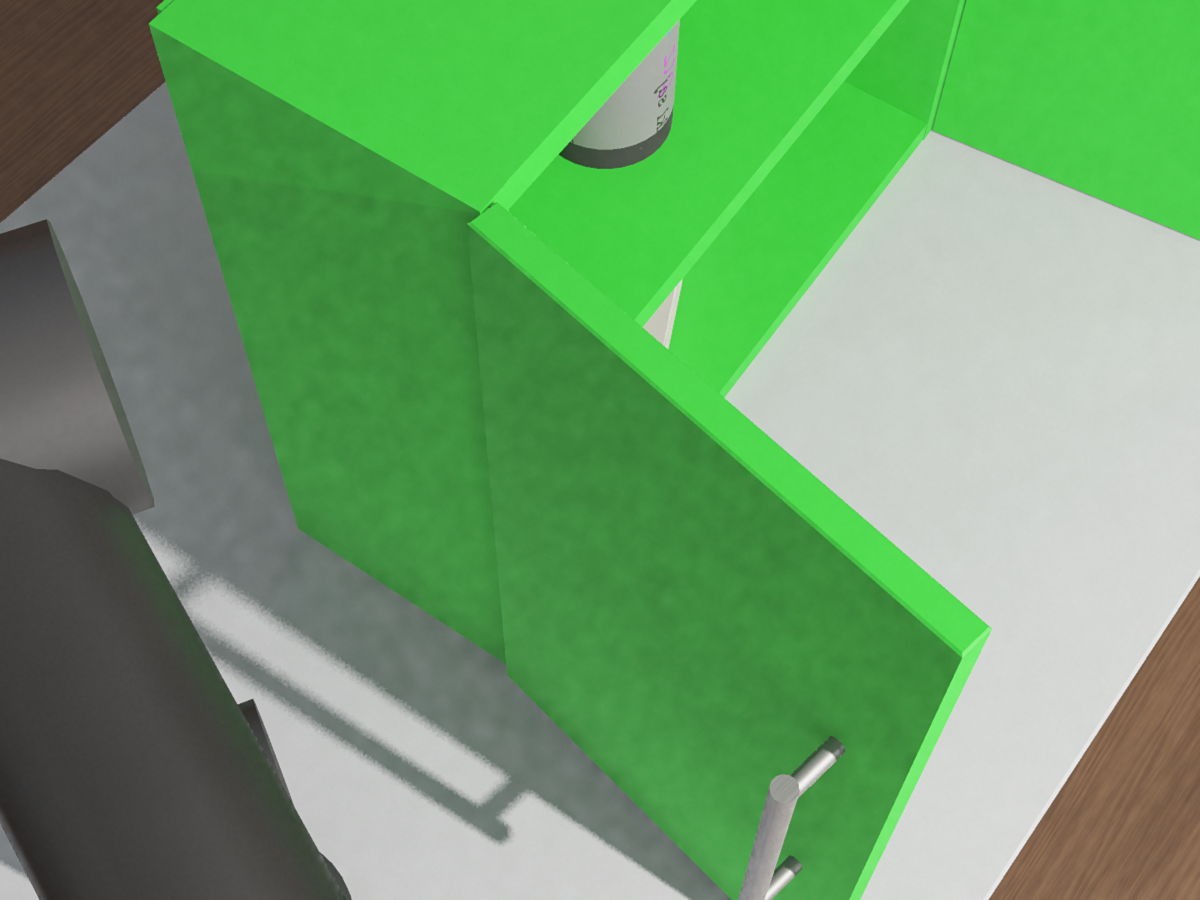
the surface at (965,464) rearward offset from the surface at (668,796) - 163 mm.
the surface at (260,274) or the surface at (158,439) nearer camera - The surface at (260,274).
point-to-point distance the surface at (158,439)–the surface at (965,464) - 471 mm.
the surface at (122,634) distance from viewpoint - 378 mm.
sensor-to-surface at (778,206) distance - 1105 mm.
range to the surface at (166,115) - 1158 mm.
the surface at (778,206) to the surface at (166,115) dist - 403 mm.
Euclidean distance the surface at (668,796) to the surface at (122,634) - 526 mm.
